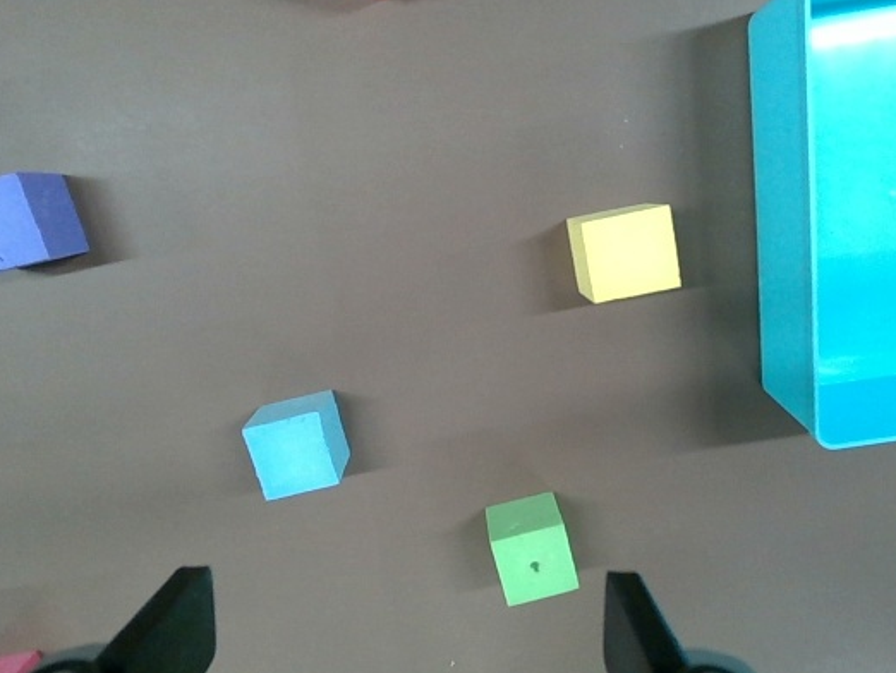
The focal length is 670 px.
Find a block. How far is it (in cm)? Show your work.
Pixel: (14, 220)
Endpoints: (0, 176), (20, 264)
Apparent span = √((20 - 0)² + (264 - 176)²) = 90 px
Actual span ≈ 6.1 cm
Depth = focal length · actual span / apparent span = 670 · 6.1 / 90 = 45.4 cm
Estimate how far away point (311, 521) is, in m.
0.582
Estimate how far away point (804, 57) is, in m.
0.414
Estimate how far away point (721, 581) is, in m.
0.604
